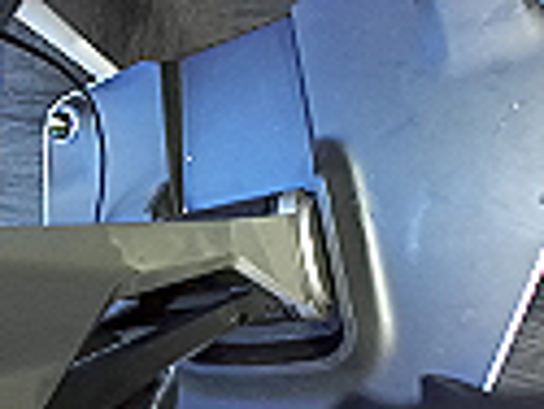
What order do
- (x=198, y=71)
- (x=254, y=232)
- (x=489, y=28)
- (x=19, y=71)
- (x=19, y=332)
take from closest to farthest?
(x=19, y=332) → (x=254, y=232) → (x=489, y=28) → (x=198, y=71) → (x=19, y=71)

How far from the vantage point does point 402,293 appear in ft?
1.24

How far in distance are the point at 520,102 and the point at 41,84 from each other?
3.283 ft

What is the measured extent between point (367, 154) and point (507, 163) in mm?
121

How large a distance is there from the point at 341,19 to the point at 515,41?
169mm

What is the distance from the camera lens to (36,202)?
0.89 meters

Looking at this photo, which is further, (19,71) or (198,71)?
(19,71)

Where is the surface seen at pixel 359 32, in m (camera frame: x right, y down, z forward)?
(0.094, -0.188, 0.428)

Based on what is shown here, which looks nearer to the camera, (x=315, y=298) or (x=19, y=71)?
(x=315, y=298)

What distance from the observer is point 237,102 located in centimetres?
50.7

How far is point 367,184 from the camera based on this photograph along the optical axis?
40.3cm

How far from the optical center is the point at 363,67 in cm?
42.1

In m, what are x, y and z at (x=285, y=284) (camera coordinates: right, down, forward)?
(0.010, 0.063, 0.300)

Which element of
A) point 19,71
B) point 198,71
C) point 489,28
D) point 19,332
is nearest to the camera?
point 19,332

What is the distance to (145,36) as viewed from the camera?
85.7cm

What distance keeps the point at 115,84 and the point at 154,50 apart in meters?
0.35

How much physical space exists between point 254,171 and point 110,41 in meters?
0.67

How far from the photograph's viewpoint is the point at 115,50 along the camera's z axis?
885 mm

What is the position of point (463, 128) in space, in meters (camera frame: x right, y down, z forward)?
(0.181, -0.073, 0.383)

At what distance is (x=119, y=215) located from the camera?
0.50 m

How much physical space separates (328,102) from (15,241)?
0.37m

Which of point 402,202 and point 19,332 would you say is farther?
point 402,202

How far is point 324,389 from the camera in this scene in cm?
38.9
